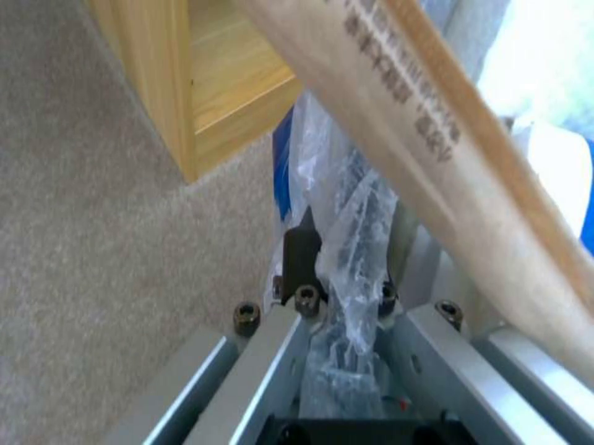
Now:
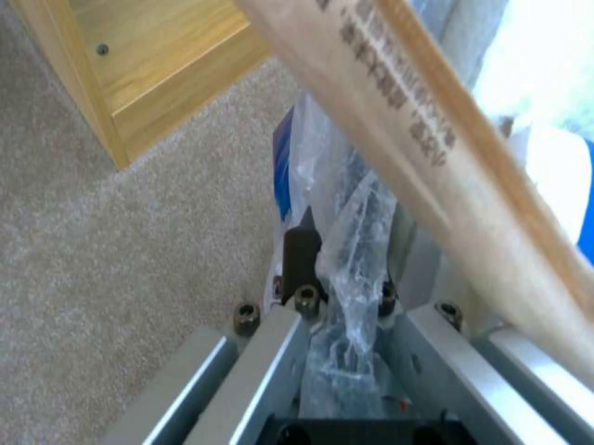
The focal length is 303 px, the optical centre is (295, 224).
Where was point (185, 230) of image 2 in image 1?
[242, 240]
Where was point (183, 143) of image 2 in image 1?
[242, 166]
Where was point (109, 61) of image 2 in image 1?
[195, 91]
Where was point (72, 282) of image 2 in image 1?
[147, 275]
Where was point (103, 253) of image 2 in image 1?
[172, 253]
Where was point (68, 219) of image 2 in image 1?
[145, 220]
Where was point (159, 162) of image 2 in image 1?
[221, 180]
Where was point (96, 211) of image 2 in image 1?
[168, 216]
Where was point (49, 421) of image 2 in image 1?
[124, 393]
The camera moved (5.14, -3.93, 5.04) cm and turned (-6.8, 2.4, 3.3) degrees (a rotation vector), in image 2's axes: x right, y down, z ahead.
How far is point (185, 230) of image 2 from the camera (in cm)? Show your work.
Match in image 1: (242, 240)
Lens distortion: small
Corrected for the turn = (242, 240) rotated by (6.8, -2.4, -3.3) degrees = (229, 207)
Disparity in x = 229 - 185 = 44 px
Pixels from centre = 229 - 295 = -66 px
Depth = (focal length * move right - pixels from centre * move ahead) / disparity = (303 * 5.14 - (-66) * 5.04) / 44 = (1557.42 - (-332.64)) / 44 = 1890.06 / 44 = 43.0 cm
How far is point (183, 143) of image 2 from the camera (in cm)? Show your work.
Match in image 1: (242, 166)
Lens distortion: small, but non-square pixels can throw off triangulation
Depth ~ 46.6 cm
